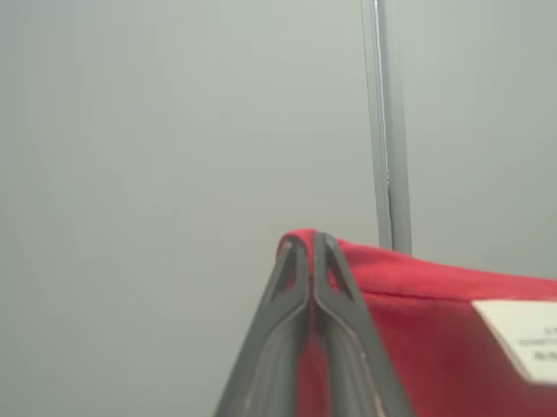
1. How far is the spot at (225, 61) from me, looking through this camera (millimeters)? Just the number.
622
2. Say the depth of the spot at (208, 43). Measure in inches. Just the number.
24.1
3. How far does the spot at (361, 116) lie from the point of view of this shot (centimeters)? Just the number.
69.4
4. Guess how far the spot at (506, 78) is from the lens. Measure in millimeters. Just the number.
769
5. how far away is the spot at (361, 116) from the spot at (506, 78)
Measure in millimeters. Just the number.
374
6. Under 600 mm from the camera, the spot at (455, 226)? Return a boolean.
false
